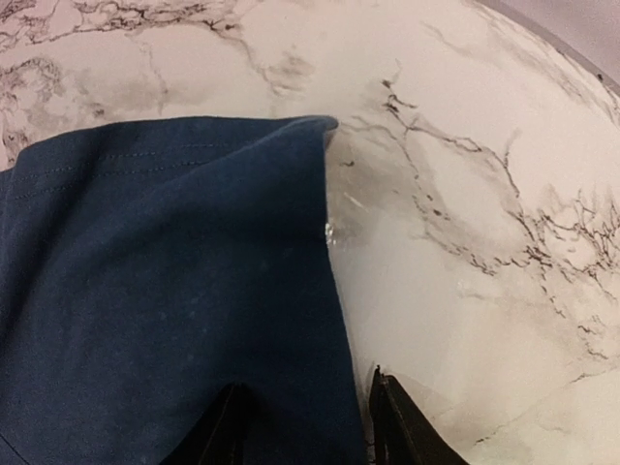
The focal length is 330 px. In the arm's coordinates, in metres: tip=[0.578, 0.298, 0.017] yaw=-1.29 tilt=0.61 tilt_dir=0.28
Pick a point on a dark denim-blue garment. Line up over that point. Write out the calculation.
Dark denim-blue garment: at (167, 278)
Spot straight below the gripper: (305, 399)
Gap right in the image ≈ -0.041 m
Gap up in the image ≈ 0.037 m
Image right, in the arm's axes = (cos(yaw), sin(yaw)) = (cos(-1.29), sin(-1.29)) = (0.277, -0.961)
Image up, in the arm's axes = (-sin(yaw), cos(yaw)) = (0.961, 0.277)
Move = gap right · image right + gap up · image up = -0.041 · (0.277, -0.961) + 0.037 · (0.961, 0.277) = (0.024, 0.050) m
New position = tip + move = (0.578, 0.298) + (0.024, 0.050) = (0.602, 0.348) m
Length of the move = √(0.024² + 0.050²) = 0.055 m
Lined up already (within 0.02 m)? 0.055 ≥ 0.02, so no
